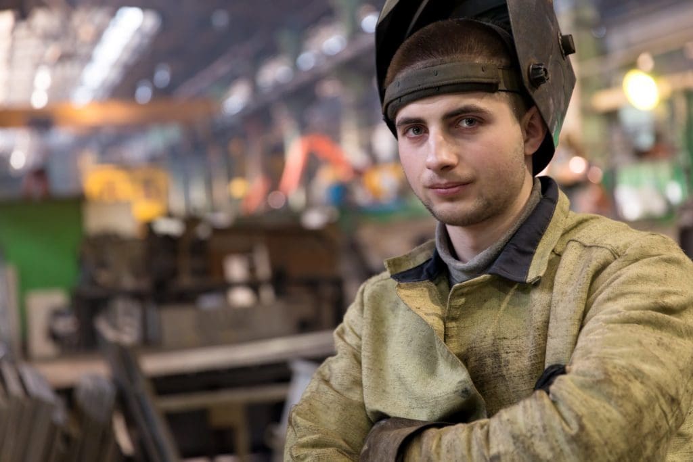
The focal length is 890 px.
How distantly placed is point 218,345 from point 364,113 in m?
12.4

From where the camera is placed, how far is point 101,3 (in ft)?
49.2

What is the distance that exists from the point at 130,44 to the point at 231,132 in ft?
26.3

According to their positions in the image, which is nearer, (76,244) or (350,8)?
(76,244)

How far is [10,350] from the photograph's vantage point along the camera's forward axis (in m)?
8.27

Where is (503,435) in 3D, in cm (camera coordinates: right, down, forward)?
(25, 33, 142)

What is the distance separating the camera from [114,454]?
427 centimetres

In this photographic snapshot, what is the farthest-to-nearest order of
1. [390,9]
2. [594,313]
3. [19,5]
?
[19,5] > [390,9] > [594,313]

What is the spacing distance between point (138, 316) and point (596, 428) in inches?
268

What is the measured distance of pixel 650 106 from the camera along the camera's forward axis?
30.5 feet

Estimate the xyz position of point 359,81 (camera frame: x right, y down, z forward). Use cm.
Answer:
(27, -305, 1811)

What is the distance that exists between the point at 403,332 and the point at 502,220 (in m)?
0.30

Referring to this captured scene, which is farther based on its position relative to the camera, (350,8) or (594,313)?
(350,8)

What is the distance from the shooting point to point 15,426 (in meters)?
3.74

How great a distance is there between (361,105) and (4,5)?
12559 mm

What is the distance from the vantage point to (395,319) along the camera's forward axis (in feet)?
6.03

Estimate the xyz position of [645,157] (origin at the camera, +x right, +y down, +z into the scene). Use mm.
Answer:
(3435, -846, 10180)

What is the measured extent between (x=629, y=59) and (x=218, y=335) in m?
7.81

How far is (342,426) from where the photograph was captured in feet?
5.98

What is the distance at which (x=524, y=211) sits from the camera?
1729 millimetres

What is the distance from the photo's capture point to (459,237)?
69.1 inches

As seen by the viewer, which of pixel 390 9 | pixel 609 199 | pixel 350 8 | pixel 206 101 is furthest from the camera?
pixel 206 101
